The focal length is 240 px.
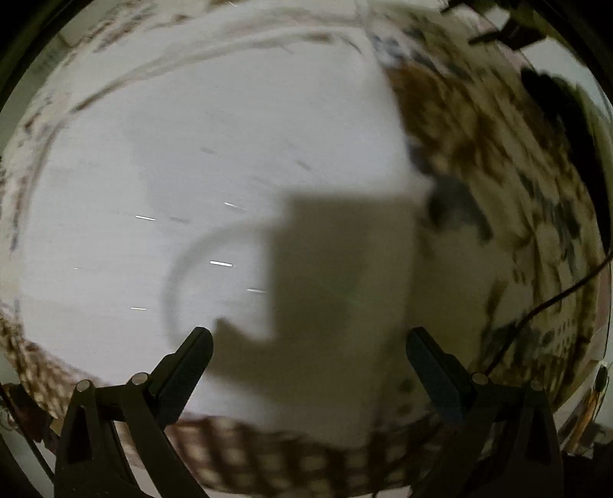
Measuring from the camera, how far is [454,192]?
0.389ft

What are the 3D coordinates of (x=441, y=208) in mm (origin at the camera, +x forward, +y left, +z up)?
(117, -76, 28)

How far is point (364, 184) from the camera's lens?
0.385 feet

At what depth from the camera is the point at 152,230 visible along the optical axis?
4.34 inches

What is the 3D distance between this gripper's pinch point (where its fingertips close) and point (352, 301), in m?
0.032

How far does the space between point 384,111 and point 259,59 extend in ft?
0.342

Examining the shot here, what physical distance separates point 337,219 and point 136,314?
0.124 m

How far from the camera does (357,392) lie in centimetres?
10.7

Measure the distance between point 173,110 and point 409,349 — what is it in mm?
212

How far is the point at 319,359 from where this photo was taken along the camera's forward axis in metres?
0.107

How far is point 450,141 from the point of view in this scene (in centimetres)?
11.8

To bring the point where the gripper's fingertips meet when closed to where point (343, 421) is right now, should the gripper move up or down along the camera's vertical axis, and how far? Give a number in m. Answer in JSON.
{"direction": "down", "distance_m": 0.056}

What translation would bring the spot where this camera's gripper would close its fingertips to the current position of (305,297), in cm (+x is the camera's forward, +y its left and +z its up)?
(-2.0, 0.1, 1.6)

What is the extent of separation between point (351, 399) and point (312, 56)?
0.760 feet

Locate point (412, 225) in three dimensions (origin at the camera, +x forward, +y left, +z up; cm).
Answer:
(11.6, -5.5, 1.7)

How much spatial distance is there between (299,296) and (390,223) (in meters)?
0.059

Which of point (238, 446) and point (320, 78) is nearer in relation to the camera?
point (238, 446)

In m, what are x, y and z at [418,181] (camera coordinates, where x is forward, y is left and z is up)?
(0.119, -0.062, 0.044)

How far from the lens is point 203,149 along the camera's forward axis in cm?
11.7

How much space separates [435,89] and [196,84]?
0.596 feet

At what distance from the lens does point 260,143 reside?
0.387ft

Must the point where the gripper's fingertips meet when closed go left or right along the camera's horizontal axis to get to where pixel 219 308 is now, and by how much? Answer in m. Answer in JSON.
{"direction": "left", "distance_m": 0.044}

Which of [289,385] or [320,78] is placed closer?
[289,385]

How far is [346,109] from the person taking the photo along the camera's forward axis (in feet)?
0.403
